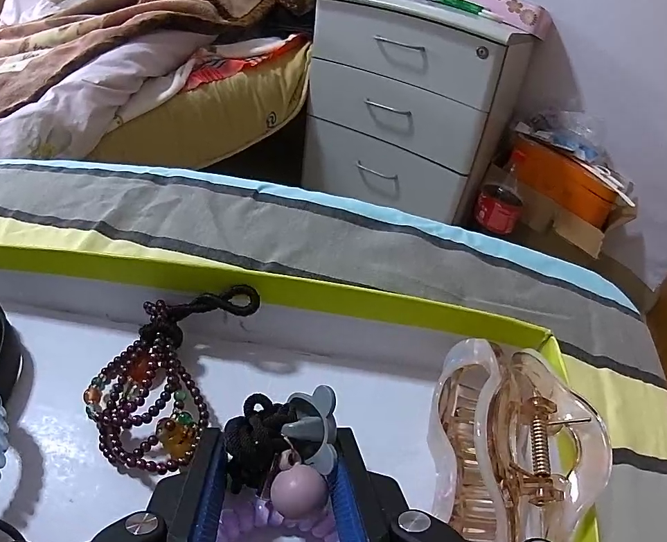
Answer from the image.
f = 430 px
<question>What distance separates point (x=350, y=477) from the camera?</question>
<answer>approximately 9.0 cm</answer>
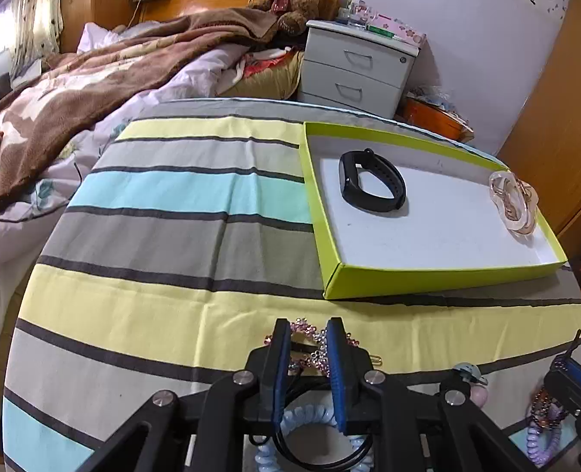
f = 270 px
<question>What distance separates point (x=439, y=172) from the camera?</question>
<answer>approximately 25.6 cm</answer>
